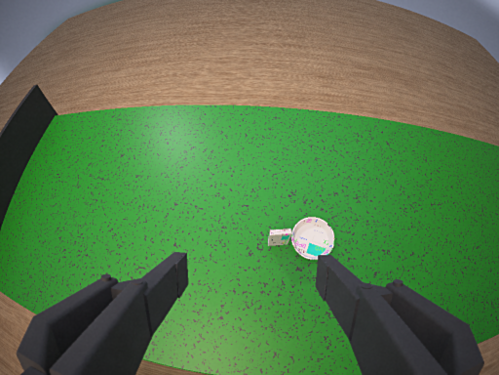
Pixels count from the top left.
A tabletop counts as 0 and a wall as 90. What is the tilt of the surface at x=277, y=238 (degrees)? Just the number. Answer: 89
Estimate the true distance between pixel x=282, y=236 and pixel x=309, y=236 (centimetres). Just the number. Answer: 6.4
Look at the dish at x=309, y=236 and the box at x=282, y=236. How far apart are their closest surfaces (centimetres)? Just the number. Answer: 0.6
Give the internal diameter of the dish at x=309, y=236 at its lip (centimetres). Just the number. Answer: 6.5
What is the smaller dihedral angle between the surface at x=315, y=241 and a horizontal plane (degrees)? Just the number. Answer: 0
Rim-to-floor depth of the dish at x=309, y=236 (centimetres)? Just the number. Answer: 1.1
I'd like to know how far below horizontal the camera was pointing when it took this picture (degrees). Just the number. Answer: 61
